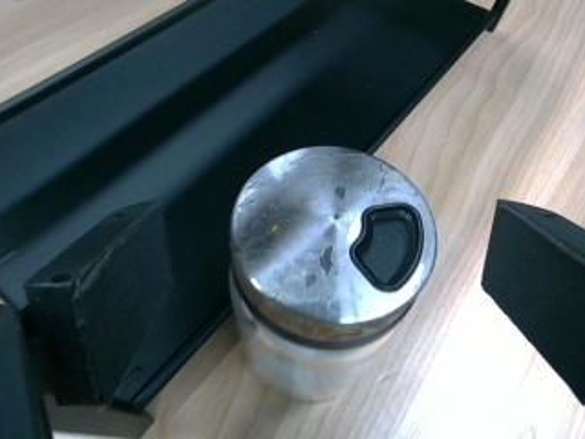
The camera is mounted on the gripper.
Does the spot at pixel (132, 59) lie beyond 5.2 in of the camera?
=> Yep.
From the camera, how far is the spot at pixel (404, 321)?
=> Its depth is about 7.6 in.
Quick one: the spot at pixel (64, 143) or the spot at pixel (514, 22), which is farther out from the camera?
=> Probably the spot at pixel (514, 22).
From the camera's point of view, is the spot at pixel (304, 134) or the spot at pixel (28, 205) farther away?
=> It's the spot at pixel (304, 134).
